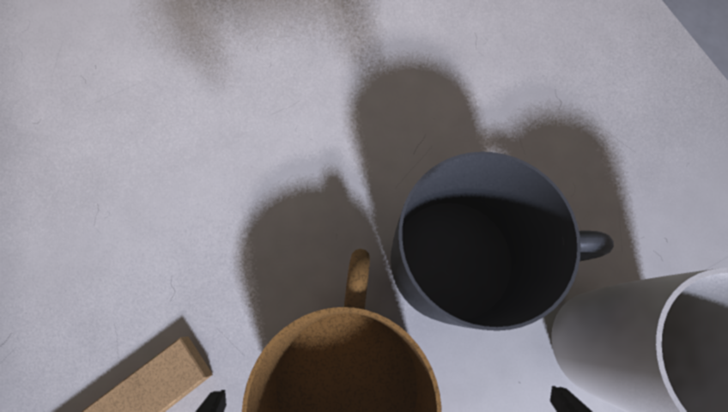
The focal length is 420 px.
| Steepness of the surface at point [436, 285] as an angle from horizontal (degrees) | 0 |
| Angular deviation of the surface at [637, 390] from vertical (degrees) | 0 |
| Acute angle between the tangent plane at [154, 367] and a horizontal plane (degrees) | 0 |
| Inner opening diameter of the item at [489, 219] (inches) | 2.9 |
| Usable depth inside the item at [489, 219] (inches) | 3.1 |
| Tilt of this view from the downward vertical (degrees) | 15 |
